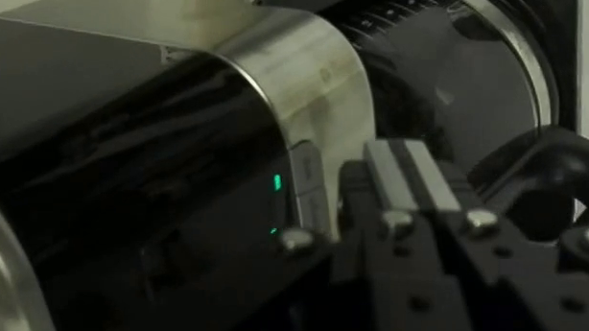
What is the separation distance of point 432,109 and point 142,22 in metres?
0.141

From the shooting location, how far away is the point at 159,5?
285mm

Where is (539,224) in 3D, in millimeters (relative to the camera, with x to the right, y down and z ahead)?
(128, 30, 375)

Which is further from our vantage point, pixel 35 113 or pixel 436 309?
pixel 35 113

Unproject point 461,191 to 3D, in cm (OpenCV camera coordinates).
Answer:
(3.4, 0.5, 14.7)

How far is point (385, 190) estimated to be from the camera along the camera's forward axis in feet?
0.481

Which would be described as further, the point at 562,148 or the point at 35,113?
the point at 562,148

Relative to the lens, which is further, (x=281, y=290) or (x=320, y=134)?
(x=320, y=134)

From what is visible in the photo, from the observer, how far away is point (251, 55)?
8.48 inches

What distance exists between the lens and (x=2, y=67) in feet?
0.777

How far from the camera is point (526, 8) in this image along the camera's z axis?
37.4cm

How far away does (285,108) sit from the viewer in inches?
8.26

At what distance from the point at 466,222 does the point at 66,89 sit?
0.124 m

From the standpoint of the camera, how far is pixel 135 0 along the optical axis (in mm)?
303

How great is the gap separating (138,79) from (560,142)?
244 mm

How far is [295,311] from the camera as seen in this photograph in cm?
11.8

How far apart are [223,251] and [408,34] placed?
178mm
